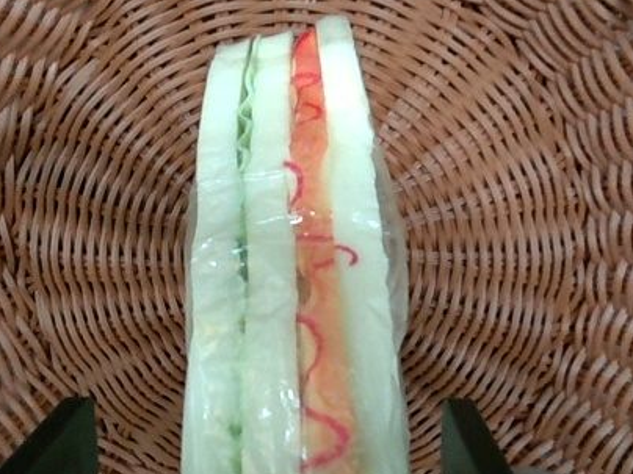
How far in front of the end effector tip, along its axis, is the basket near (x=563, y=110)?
about 67 millimetres

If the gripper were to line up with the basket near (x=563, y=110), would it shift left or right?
right

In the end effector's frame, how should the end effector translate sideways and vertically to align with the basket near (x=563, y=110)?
right by 100 millimetres, then up by 80 millimetres

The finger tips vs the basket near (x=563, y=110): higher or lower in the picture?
lower

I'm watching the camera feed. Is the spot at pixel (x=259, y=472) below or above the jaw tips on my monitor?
below

